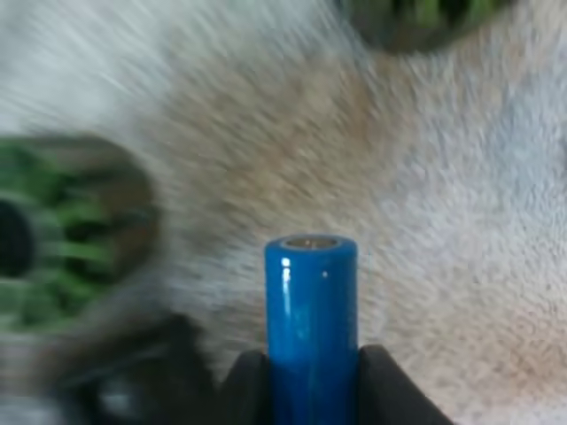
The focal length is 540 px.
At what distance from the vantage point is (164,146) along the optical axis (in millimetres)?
144

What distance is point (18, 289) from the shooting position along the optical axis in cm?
11.4

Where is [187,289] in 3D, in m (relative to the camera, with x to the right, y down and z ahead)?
(-0.030, 0.019, 0.153)

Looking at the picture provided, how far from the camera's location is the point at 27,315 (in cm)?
11.6

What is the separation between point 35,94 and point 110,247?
2.24 inches

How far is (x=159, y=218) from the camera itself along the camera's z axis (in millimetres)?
145

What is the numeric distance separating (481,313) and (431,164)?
4.4 centimetres

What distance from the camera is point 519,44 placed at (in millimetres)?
133

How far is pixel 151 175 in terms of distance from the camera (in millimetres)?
145

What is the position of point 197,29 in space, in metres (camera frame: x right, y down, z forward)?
(-0.025, -0.048, 0.136)

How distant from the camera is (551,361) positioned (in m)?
0.150

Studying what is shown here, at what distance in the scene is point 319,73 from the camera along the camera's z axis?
0.450 ft

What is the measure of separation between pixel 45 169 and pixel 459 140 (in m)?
0.097

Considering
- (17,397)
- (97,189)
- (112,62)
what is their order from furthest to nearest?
(17,397) → (112,62) → (97,189)

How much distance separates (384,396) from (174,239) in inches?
3.66

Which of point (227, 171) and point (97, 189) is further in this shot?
point (227, 171)

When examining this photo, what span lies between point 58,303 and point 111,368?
0.037 meters

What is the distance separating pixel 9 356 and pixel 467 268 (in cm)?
13.4

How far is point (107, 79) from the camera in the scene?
14.0cm

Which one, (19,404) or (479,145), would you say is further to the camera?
(19,404)

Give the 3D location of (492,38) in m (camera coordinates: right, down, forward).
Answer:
(0.048, -0.045, 0.133)

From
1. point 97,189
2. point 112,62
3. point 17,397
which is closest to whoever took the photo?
point 97,189

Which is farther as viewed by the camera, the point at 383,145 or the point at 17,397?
the point at 17,397
